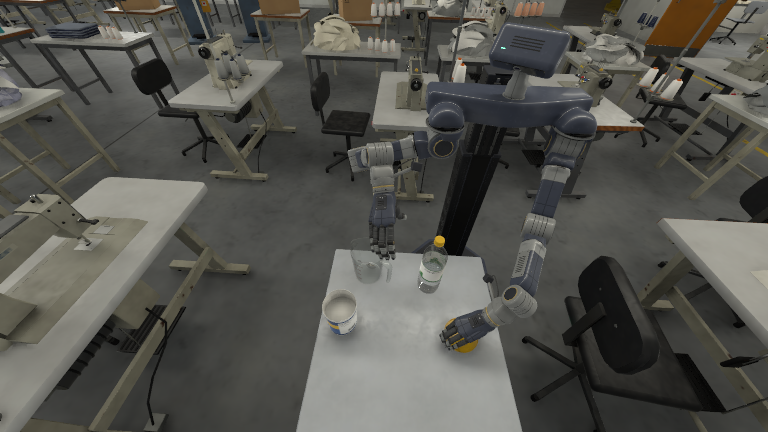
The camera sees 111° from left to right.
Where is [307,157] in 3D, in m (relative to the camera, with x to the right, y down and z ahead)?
(-0.821, -0.628, 2.888)

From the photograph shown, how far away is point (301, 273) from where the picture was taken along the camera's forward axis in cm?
190.0

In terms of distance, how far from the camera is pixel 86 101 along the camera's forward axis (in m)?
3.579

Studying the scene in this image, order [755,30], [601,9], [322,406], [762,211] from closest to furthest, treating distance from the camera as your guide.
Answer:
[322,406] → [762,211] → [755,30] → [601,9]

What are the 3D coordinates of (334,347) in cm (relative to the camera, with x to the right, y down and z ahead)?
(-15.6, 41.5, 85.0)

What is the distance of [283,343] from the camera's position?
157.4 cm

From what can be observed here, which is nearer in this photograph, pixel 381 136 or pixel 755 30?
pixel 381 136

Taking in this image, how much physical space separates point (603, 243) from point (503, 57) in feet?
6.931

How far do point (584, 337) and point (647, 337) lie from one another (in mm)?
374

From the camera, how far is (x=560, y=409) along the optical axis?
4.536 ft

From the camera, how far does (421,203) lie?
2.430 m

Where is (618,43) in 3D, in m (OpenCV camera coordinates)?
(2.470, -1.817, 2.836)

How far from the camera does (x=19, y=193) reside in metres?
2.398

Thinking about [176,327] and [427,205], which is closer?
[176,327]

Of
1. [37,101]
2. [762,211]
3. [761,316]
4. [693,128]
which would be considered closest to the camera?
[761,316]

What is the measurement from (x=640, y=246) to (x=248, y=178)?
3410mm

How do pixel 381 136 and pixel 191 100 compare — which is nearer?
pixel 191 100

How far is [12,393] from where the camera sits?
2.451 feet

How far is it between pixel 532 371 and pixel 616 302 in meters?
0.805

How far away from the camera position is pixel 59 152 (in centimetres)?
284.5

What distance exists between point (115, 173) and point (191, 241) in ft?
6.085

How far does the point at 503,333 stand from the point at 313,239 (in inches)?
57.76

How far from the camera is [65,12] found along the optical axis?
7442 millimetres
